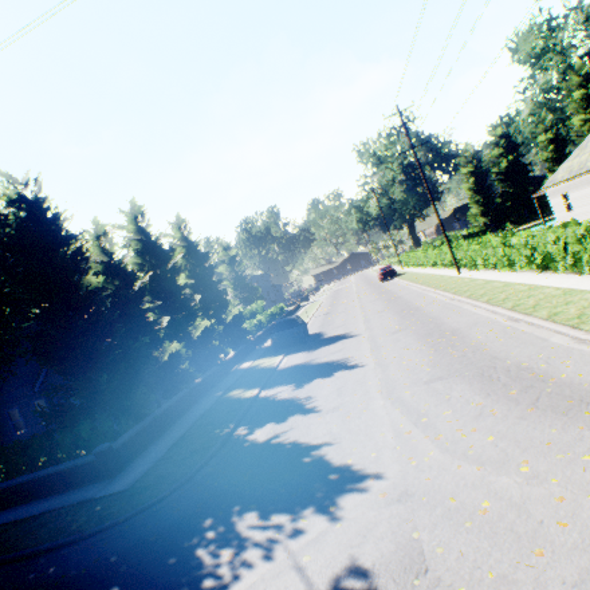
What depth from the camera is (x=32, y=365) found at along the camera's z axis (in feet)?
74.9

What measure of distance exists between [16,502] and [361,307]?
83.1 feet

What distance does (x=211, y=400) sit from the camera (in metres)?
17.6

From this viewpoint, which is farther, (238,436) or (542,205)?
(542,205)

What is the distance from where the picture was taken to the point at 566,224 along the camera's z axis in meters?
17.9

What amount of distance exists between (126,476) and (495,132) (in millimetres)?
63116

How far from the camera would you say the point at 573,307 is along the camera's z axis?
12533mm

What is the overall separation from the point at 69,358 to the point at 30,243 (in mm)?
4275

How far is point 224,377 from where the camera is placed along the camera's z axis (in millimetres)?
22498

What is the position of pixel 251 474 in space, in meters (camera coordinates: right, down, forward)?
(-0.93, 3.74, 8.69)

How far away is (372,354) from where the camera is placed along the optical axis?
15919mm

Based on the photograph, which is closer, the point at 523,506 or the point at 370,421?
the point at 523,506

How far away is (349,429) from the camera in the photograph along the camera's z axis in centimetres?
938

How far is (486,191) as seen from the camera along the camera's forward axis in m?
61.0

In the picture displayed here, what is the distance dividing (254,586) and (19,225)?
45.5ft

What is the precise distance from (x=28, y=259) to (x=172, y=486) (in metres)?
9.26

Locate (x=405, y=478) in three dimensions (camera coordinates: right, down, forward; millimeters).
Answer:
(1643, 2799, 6648)

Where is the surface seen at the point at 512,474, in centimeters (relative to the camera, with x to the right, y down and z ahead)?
(281, 236, 591)

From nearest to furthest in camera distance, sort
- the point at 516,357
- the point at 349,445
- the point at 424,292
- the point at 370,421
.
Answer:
the point at 349,445, the point at 370,421, the point at 516,357, the point at 424,292

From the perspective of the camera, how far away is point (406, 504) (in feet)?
19.5

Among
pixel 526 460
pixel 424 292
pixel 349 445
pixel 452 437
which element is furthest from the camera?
pixel 424 292

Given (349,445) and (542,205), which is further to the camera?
(542,205)

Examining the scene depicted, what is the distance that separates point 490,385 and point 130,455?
33.5 feet
